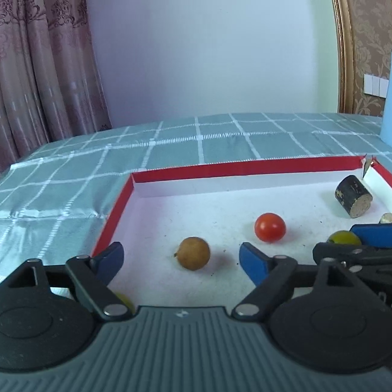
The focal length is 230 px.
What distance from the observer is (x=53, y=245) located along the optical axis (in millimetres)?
206

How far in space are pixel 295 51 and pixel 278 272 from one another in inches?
41.56

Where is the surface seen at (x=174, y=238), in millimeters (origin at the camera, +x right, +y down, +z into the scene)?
(-19, 39, 204)

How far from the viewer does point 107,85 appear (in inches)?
41.94

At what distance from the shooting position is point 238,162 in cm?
24.8

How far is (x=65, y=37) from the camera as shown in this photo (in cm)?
76.0

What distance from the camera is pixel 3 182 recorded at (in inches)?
14.39

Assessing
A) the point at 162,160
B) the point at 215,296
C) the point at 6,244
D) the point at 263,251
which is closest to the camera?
the point at 215,296

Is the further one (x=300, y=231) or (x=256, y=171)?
(x=256, y=171)

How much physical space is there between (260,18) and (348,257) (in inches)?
41.14

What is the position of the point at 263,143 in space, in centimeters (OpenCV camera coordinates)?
(11.9, -9.3, 37.8)

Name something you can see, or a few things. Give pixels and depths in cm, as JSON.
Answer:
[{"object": "teal checked tablecloth", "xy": [37, 196], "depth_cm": 29.5}, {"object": "red tomato", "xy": [270, 227], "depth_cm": 17.9}, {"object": "red-rimmed white tray", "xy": [116, 211], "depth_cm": 20.2}, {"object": "tan round fruit", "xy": [193, 253], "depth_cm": 16.3}]

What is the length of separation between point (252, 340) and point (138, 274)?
0.143 meters

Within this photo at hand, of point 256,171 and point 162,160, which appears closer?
point 256,171

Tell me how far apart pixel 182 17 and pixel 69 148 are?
823 mm

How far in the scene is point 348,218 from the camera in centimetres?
19.9

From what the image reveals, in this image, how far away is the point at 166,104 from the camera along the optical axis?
1077 mm

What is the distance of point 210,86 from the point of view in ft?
3.214
